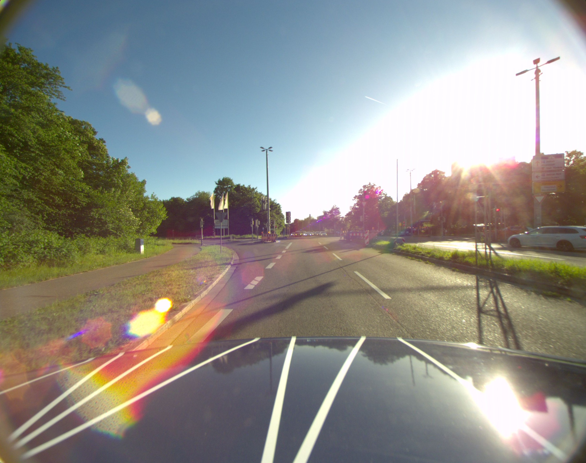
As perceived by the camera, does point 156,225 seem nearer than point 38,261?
No

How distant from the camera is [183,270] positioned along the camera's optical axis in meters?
8.70

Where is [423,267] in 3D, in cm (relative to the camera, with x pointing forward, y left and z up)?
(854, -535, -137)

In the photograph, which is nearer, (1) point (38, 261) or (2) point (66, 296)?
(2) point (66, 296)

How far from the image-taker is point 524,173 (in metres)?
44.5

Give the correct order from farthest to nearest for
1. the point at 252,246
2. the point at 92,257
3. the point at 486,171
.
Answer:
1. the point at 252,246
2. the point at 92,257
3. the point at 486,171

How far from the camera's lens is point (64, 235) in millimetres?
14524

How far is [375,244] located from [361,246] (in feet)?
7.61

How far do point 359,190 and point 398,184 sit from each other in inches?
2361

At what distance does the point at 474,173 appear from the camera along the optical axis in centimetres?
676

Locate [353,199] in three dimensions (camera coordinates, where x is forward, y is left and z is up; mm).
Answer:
(73076, -21141, 12281)

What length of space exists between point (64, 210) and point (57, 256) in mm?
8788

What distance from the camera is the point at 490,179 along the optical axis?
6.32 m

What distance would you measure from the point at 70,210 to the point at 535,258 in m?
28.6

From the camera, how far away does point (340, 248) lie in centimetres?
1700

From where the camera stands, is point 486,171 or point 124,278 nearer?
point 486,171

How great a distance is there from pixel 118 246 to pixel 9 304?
8993mm

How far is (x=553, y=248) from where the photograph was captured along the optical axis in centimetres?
1196

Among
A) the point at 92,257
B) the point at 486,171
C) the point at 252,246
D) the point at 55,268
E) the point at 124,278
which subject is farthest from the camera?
the point at 252,246

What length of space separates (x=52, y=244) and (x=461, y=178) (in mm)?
16987

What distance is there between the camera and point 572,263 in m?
8.59

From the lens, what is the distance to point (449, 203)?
50.9 m

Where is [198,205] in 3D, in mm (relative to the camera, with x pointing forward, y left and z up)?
(72422, 33709, 10040)
